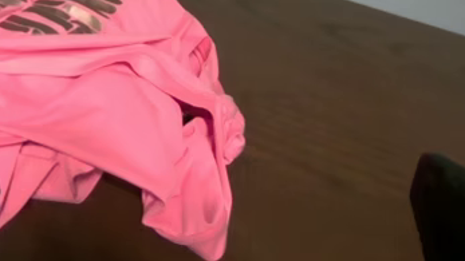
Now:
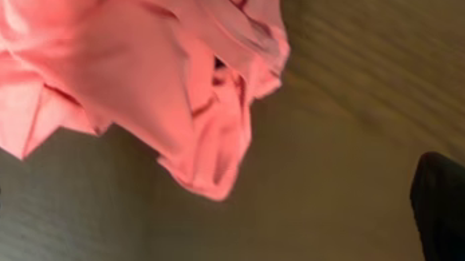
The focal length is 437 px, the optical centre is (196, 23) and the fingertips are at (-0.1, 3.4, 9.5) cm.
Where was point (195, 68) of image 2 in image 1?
[167, 118]
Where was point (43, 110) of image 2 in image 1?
[18, 178]
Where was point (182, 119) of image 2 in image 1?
[165, 163]
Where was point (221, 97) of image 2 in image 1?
[195, 148]
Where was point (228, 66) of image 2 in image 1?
[194, 117]
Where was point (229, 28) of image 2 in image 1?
[190, 85]
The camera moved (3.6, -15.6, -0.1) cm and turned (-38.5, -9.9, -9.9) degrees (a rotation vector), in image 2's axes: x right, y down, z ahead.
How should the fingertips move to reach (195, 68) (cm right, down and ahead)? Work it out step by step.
In image 1: (167, 118)
Lens distortion: small
With the camera's turn undone = (167, 118) rotated by (38.5, 9.9, 9.9) degrees = (257, -192)
Shift in y = -192 - 68 = -260 px
Pixels from centre = -192 - 23 = -215 px
Depth = (focal length * move down - pixels from centre * move ahead) / shift = (437 * (-15.6) - (-215) * (-0.1)) / (-260) = (-6817.2 - 21.5) / (-260) = -6838.7 / (-260) = 26.3 cm
Right of the camera = (x - centre x) * depth / focal length = (195 - 196) * 26.3 / 437 = -0.1 cm
Down from the camera = (y - centre y) * depth / focal length = (68 - 23) * 26.3 / 437 = 2.7 cm
Offset = (right, down, depth) - fingertips = (-0.1, 2.7, 26.3) - (-0.1, 3.4, 9.5) = (0.0, -0.7, 16.8) cm
Is that point where the fingertips would close? no
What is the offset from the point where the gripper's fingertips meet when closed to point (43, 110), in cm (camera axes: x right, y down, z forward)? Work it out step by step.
In image 1: (18, 178)
Lens distortion: small
With the camera's turn undone = (18, 178) rotated by (38.5, 9.9, 9.9) degrees = (104, -153)
Shift in y = -153 - 110 = -263 px
Pixels from centre = -153 - 23 = -176 px
Depth = (focal length * move down - pixels from centre * move ahead) / shift = (437 * (-15.6) - (-176) * (-0.1)) / (-263) = (-6817.2 - 17.6) / (-263) = -6834.8 / (-263) = 26.0 cm
Right of the camera = (x - centre x) * depth / focal length = (43 - 196) * 26.0 / 437 = -9.1 cm
Down from the camera = (y - centre y) * depth / focal length = (110 - 23) * 26.0 / 437 = 5.2 cm
Offset = (right, down, depth) - fingertips = (-9.1, 5.2, 26.0) - (-0.1, 3.4, 9.5) = (-9.0, 1.8, 16.5) cm
Is that point where the fingertips would close? no
